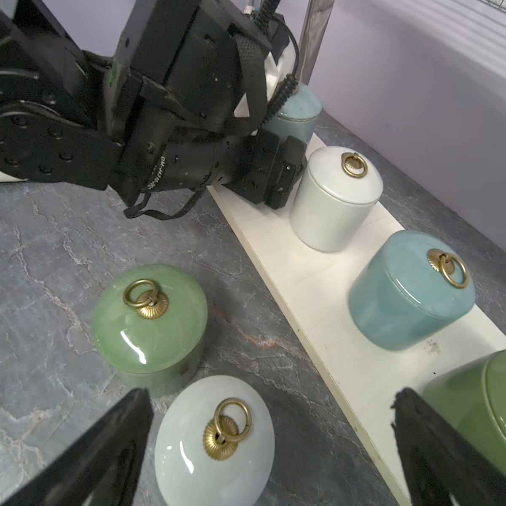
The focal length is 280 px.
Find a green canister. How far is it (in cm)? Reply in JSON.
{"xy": [149, 318], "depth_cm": 19.6}
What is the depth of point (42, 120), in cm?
13.1
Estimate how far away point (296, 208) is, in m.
0.296
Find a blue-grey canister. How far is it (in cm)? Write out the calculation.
Pixel: (411, 294)
Opposite edges: (354, 322), (457, 255)
Size in pixels = √((457 − 354)² + (322 − 255)²) = 123 px
Physical size ≈ 9.7 cm
Depth = focal length × physical size / size in pixels = 280 × 9.7 / 123 = 22.1 cm
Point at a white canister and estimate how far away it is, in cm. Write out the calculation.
Pixel: (338, 195)
Opposite edges: (319, 249), (353, 152)
Size in pixels = √((353 − 319)² + (249 − 152)²) = 103 px
Physical size ≈ 9.6 cm
Depth = focal length × physical size / size in pixels = 280 × 9.6 / 103 = 26.1 cm
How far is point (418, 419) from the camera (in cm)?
7.8
